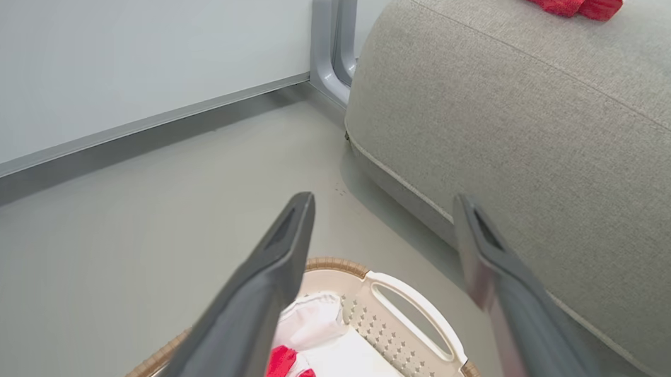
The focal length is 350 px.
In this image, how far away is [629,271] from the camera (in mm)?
297

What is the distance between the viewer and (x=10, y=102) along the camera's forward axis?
471 millimetres

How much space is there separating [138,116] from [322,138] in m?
0.33

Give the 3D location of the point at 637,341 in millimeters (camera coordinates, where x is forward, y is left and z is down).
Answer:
(315, -326, 165)

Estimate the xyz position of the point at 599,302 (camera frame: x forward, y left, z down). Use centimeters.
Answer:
(33.0, -28.9, 12.4)

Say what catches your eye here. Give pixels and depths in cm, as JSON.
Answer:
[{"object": "grey upright post", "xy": [322, 30], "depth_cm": 70.7}]

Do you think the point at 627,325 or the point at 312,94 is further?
the point at 312,94

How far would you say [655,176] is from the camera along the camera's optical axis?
268mm

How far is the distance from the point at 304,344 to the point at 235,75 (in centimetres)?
49.4

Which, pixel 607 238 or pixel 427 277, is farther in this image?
pixel 427 277

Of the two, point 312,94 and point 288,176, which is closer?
point 288,176

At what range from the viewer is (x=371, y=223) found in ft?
1.94

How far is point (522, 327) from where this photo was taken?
6.4 cm

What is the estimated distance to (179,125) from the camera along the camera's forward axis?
715mm

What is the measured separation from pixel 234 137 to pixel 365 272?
1.536ft

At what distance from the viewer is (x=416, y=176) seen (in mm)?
471

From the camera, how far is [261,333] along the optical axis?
70 millimetres

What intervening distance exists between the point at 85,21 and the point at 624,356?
780 mm
